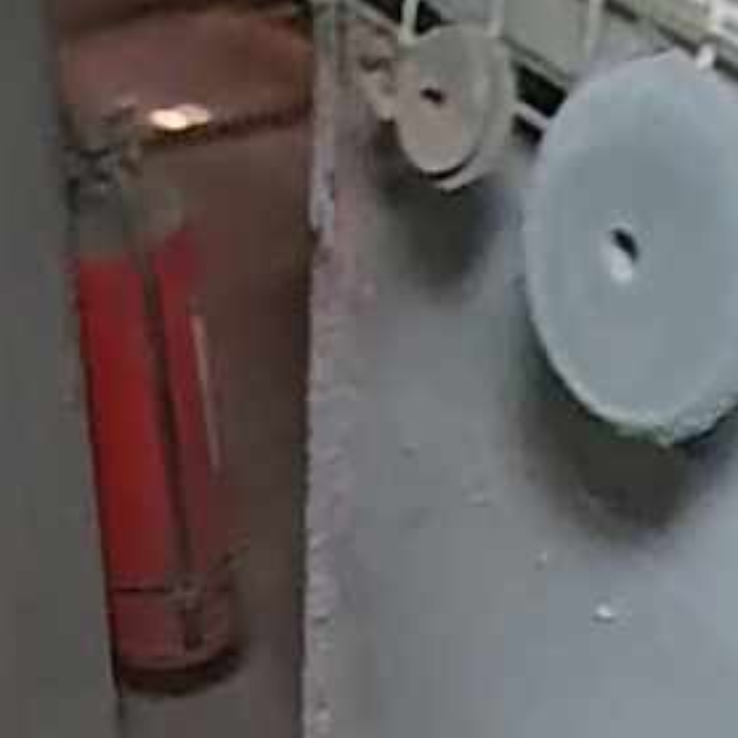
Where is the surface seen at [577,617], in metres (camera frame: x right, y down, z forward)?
(0.091, 0.108, 0.672)

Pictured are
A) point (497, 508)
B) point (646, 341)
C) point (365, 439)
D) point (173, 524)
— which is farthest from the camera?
point (173, 524)

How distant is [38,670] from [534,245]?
45.55 inches

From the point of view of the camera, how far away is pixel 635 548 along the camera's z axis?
0.62 metres

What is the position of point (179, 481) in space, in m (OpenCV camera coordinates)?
(-0.215, 0.128, 1.742)

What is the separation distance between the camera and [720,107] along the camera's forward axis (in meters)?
0.46

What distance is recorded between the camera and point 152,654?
1622mm

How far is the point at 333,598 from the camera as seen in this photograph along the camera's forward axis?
0.88 metres

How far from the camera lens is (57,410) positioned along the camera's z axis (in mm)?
1405

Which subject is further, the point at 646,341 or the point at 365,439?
the point at 365,439

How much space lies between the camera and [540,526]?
0.68m

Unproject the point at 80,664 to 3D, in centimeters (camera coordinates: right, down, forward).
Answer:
(-30.1, 30.7, 157.7)

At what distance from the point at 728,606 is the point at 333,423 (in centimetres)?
28.5

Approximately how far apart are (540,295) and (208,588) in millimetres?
1057

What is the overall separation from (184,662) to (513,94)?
1.15 m

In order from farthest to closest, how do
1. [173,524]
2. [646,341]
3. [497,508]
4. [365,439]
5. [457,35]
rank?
1. [173,524]
2. [365,439]
3. [497,508]
4. [457,35]
5. [646,341]

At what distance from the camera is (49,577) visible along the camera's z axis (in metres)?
1.53

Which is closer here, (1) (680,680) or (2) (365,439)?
(1) (680,680)

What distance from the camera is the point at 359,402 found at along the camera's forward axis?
794 mm

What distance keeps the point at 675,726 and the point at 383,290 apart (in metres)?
0.26

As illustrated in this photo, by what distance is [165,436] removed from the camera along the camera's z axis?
1690mm

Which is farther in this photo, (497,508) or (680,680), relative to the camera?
(497,508)

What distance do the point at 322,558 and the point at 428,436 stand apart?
149mm
